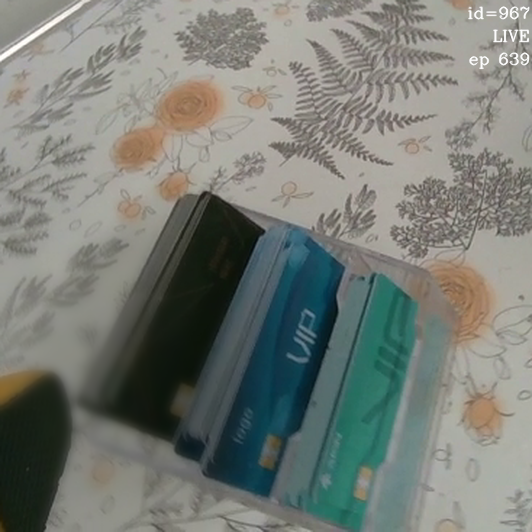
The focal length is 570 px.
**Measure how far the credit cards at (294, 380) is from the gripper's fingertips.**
13.4 centimetres

